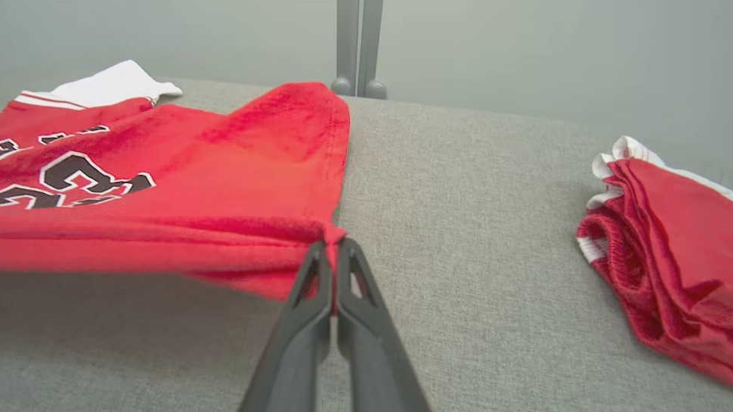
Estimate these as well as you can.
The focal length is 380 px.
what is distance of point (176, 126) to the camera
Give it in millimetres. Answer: Roughly 329 mm from the viewpoint.
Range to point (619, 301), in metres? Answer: Depth: 0.264 m.
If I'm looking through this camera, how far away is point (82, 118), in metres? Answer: Somewhere near 0.326 m.
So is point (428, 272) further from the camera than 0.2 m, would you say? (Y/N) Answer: Y.
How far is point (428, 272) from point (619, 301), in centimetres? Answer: 12.6 cm or so.
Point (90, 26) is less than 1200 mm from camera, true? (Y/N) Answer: Y.
